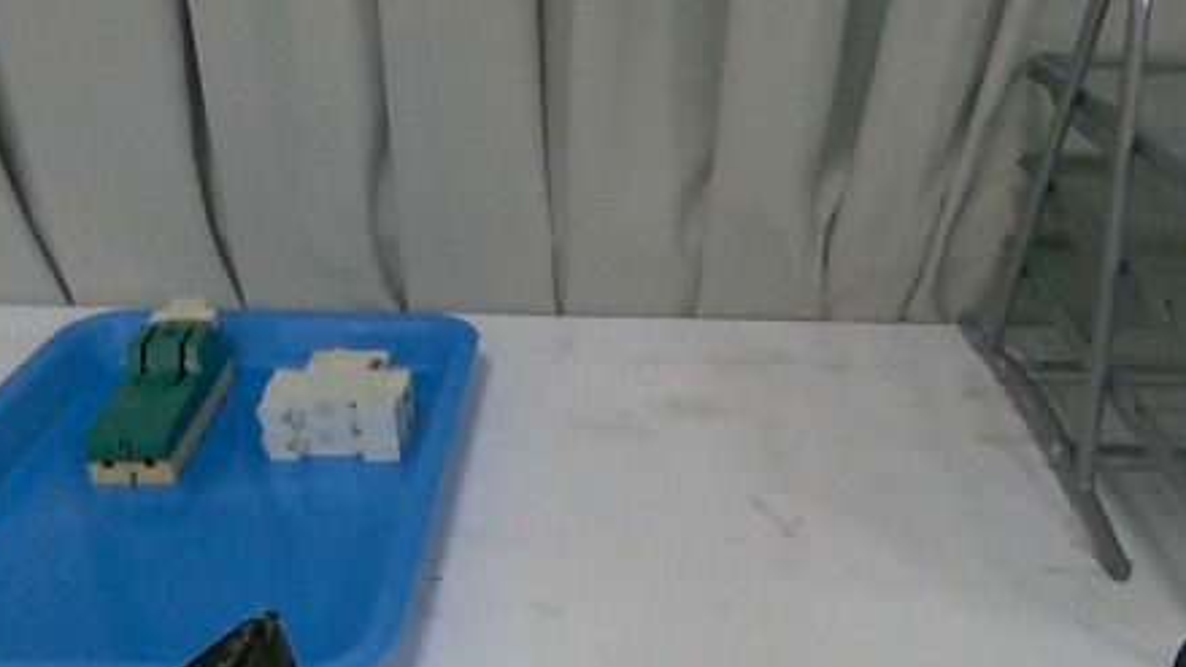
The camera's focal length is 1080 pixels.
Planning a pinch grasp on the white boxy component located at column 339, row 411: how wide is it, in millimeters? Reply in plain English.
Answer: Edge to edge, the white boxy component located at column 339, row 411 spans 82 mm.
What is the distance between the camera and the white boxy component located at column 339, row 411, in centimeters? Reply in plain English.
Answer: The camera sees the white boxy component located at column 339, row 411 at a depth of 58.9 cm.
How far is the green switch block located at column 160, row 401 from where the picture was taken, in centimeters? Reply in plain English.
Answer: Measured from the camera, the green switch block located at column 160, row 401 is 60.3 cm away.
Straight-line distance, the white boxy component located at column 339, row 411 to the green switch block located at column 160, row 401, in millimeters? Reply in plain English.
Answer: A straight line from the white boxy component located at column 339, row 411 to the green switch block located at column 160, row 401 would be 106 mm long.
